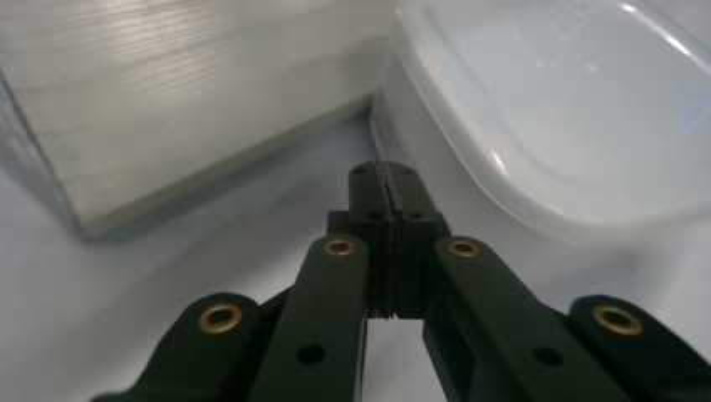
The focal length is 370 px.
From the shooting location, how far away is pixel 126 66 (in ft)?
0.513

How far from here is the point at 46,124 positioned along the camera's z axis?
5.30 inches

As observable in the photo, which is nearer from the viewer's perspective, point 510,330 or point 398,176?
point 510,330

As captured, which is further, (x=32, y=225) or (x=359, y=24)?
(x=359, y=24)

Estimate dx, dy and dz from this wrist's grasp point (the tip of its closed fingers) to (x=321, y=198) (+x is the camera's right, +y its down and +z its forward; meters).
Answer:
(-0.024, -0.003, 0.042)

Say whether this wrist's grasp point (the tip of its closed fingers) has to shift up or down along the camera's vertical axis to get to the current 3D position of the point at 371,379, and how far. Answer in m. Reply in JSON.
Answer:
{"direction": "down", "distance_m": 0.056}

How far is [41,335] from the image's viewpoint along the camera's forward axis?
10.9 cm

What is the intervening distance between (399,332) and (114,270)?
0.100m

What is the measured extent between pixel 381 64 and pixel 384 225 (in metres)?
0.127

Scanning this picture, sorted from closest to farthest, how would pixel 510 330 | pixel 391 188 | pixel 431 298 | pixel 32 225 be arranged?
pixel 510 330 → pixel 431 298 → pixel 391 188 → pixel 32 225

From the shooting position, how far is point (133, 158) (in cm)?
13.2

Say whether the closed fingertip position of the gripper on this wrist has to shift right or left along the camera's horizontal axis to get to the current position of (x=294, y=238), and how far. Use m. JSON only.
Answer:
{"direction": "left", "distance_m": 0.034}

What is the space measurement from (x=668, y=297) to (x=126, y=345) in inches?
8.31

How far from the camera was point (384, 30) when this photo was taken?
20.1 cm

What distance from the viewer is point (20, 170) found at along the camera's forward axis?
0.445 feet

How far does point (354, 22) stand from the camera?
0.201m

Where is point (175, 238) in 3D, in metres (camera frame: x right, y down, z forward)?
(-0.066, 0.014, 0.133)

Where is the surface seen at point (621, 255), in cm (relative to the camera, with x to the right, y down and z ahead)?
(12.1, 2.5, 16.5)

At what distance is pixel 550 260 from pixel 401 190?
94mm

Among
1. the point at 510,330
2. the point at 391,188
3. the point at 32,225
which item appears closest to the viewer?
the point at 510,330

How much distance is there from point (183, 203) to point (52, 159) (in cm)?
4.5

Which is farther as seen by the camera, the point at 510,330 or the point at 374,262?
the point at 374,262

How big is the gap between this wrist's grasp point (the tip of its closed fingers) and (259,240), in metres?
0.055

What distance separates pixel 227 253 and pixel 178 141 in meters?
0.047

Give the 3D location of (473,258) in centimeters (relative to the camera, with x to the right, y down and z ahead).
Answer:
(2.4, 1.2, 7.3)

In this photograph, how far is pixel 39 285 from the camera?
0.381ft

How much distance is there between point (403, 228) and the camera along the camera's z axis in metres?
0.084
